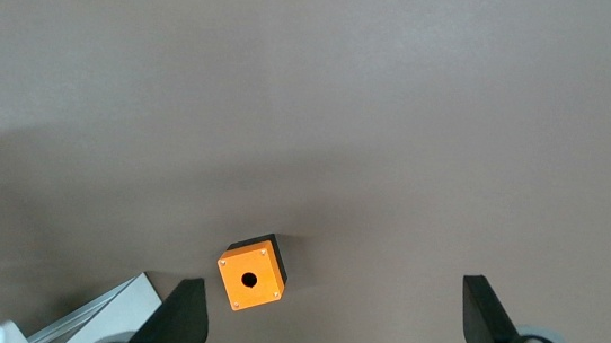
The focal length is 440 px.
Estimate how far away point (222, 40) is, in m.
0.633
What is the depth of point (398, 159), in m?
0.653
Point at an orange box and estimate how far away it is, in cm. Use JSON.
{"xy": [254, 276], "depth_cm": 61.8}
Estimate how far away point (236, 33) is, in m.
0.633
